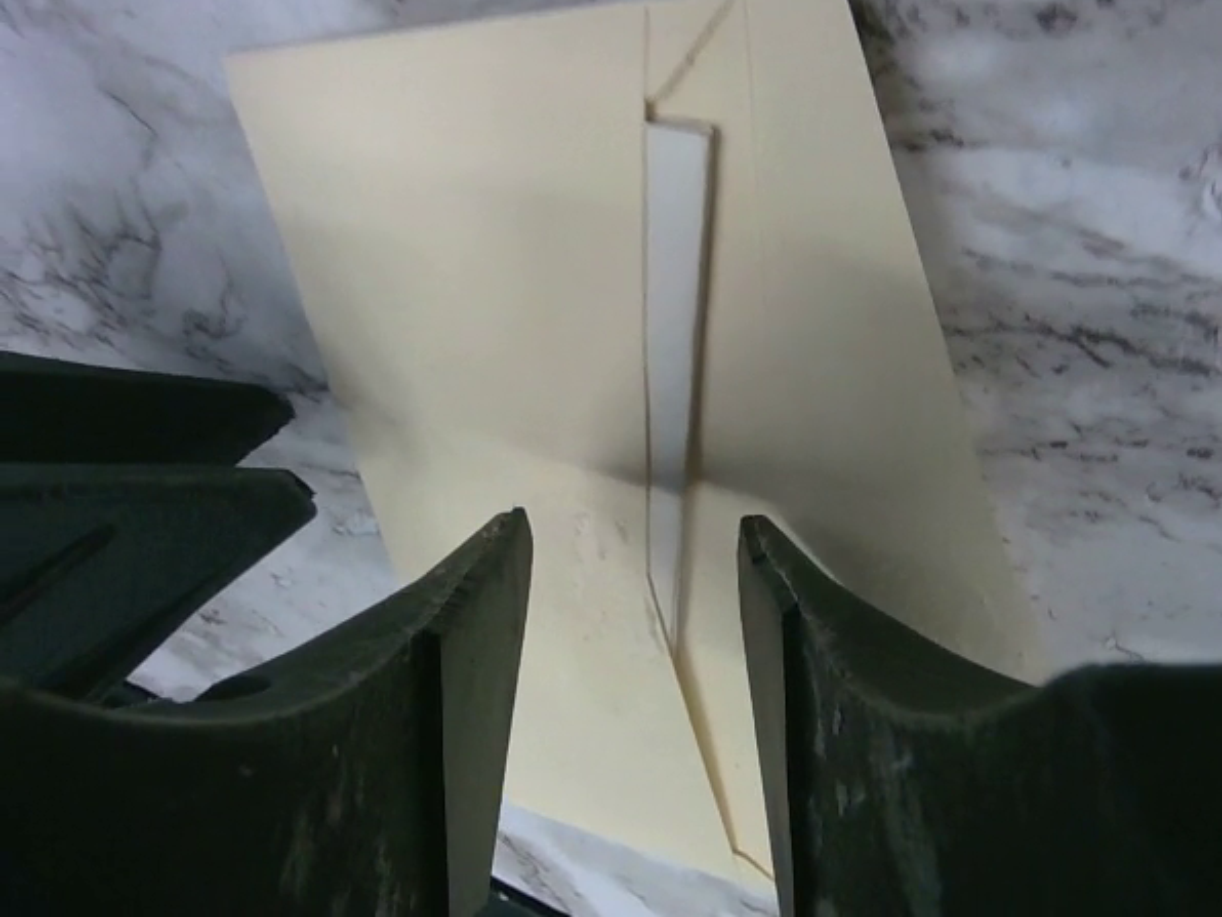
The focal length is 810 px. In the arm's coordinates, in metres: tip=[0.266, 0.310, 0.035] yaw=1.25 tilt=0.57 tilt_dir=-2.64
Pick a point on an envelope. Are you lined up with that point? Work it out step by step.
Envelope: pixel (454, 173)
Where the gripper would land: (672, 487)
Offset right in the image ≈ -0.045 m
Offset up in the image ≈ 0.060 m
Image right, in the arm's axes = (cos(yaw), sin(yaw)) = (cos(1.25), sin(1.25)) = (0.315, 0.949)
Image up, in the arm's axes = (-sin(yaw), cos(yaw)) = (-0.949, 0.315)
Move = offset right × image right + offset up × image up = -0.045 × (0.315, 0.949) + 0.060 × (-0.949, 0.315) = (-0.071, -0.024) m
Goal = tip + move = (0.266, 0.310) + (-0.071, -0.024) = (0.195, 0.286) m
Distance to move = √((-0.071)² + (-0.024)²) = 0.075 m
Lined up (within 0.02 m)? 0.075 ≥ 0.02, so no
